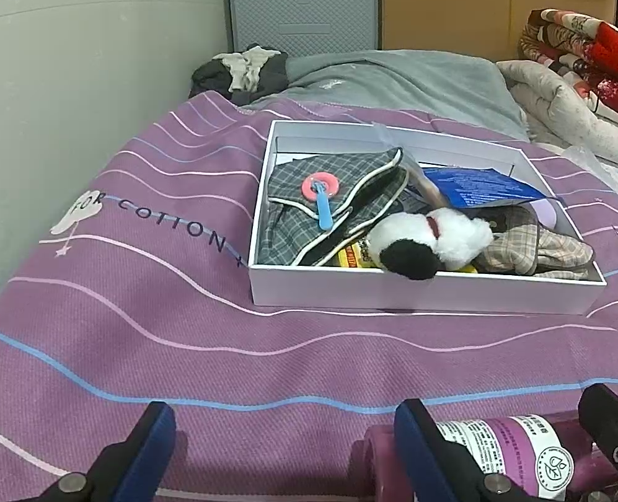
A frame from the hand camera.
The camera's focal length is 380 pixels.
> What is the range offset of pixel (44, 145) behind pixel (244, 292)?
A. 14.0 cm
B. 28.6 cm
A.
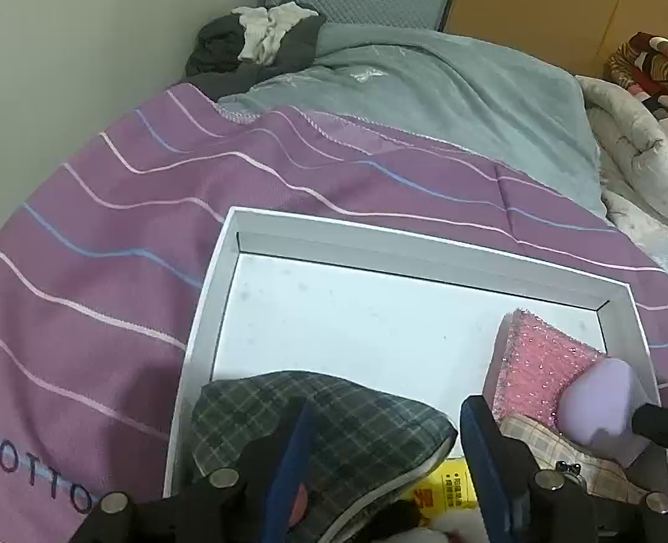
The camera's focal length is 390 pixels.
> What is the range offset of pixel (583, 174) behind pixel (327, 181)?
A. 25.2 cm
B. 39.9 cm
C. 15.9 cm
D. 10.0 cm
A.
